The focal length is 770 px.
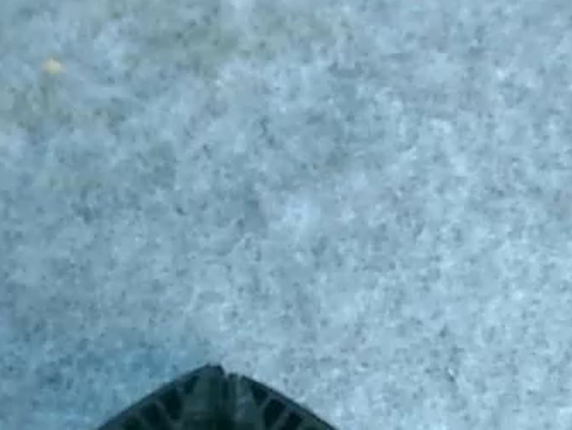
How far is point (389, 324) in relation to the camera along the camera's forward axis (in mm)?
131

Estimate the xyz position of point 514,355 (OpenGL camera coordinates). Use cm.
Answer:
(3.9, -2.4, -13.3)

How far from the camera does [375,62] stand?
0.135 m

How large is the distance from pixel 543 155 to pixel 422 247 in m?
0.028

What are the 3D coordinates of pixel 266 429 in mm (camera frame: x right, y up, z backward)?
(-3, -31, -110)

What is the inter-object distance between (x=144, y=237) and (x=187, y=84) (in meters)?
0.027

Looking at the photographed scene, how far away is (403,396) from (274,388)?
0.022 meters

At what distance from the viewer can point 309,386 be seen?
5.08 inches

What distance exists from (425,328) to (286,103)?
4.5 cm

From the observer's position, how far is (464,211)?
135 millimetres

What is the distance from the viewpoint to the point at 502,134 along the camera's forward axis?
0.449 ft

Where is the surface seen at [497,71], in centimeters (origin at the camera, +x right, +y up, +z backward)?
(3.7, 2.5, -13.8)

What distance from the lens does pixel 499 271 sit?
0.134 metres

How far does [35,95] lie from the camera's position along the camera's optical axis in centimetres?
12.6

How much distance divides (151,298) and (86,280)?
0.011 m

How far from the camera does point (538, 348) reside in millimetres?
134

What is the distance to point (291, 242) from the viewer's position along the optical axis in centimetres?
13.1

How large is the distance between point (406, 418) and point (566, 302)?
0.114 ft
